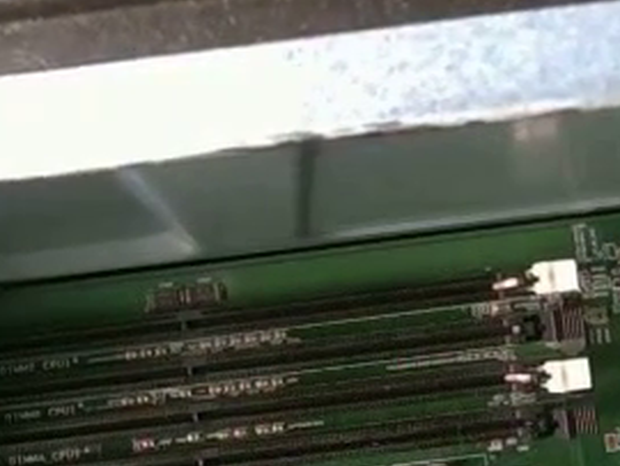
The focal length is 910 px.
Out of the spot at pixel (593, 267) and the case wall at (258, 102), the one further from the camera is the spot at pixel (593, 267).
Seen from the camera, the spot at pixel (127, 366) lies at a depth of 202 mm.
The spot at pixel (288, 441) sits 199 mm from the camera.
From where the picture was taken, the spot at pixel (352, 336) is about 202 mm away.
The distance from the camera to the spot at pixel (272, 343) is 202 mm.
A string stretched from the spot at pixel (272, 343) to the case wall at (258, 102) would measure 148 mm.
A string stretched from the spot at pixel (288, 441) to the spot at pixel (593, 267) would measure 80 mm.
